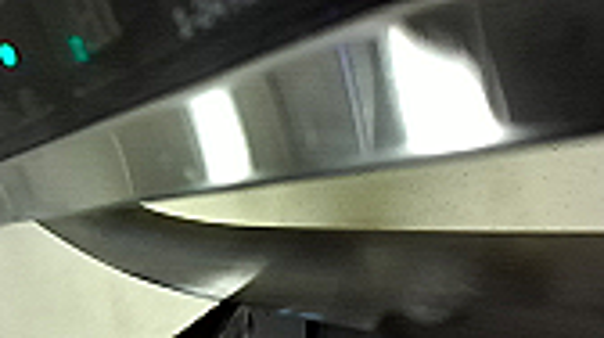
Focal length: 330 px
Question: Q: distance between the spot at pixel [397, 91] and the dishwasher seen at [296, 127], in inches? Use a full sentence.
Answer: The straight-line distance between the spot at pixel [397, 91] and the dishwasher seen at [296, 127] is 1.3 inches.

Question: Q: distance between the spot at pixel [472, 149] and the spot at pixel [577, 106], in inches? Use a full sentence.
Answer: The straight-line distance between the spot at pixel [472, 149] and the spot at pixel [577, 106] is 0.9 inches.

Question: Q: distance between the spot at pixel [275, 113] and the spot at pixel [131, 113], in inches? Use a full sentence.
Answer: The straight-line distance between the spot at pixel [275, 113] and the spot at pixel [131, 113] is 2.2 inches.

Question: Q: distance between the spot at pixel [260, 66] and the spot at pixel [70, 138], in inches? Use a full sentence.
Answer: The straight-line distance between the spot at pixel [260, 66] and the spot at pixel [70, 138] is 3.9 inches.

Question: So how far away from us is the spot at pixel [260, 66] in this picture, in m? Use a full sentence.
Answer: From the viewpoint of this photo, the spot at pixel [260, 66] is 0.095 metres away.

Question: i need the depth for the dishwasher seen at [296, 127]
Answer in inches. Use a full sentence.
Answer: The depth of the dishwasher seen at [296, 127] is 4.1 inches.

